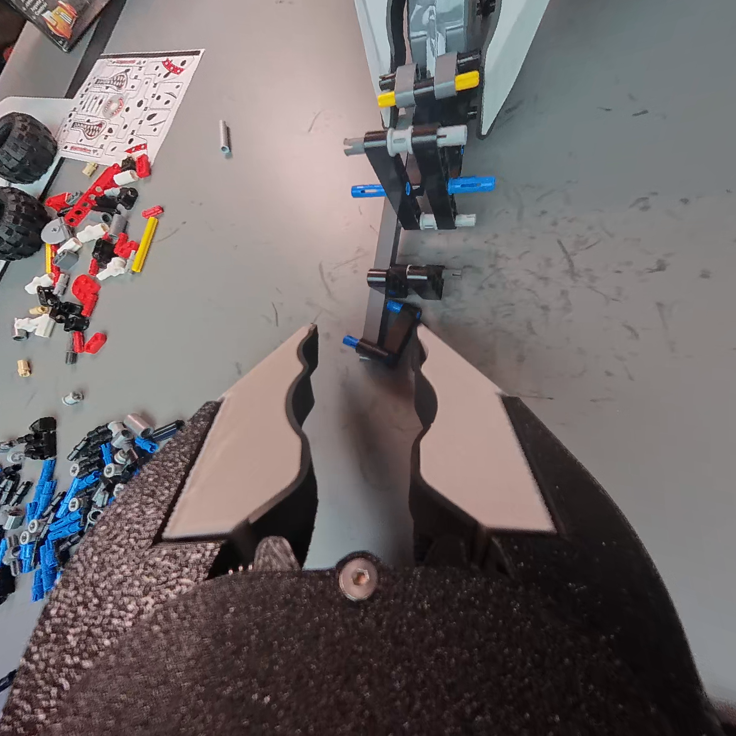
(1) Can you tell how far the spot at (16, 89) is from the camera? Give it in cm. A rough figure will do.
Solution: 35 cm
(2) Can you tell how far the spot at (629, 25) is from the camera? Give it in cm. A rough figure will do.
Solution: 15 cm
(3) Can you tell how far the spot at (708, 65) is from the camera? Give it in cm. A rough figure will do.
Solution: 14 cm
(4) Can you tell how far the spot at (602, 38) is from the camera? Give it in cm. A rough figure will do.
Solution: 15 cm
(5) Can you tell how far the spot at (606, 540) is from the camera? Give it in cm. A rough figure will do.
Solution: 6 cm
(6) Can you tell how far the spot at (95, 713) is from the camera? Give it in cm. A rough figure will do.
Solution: 4 cm
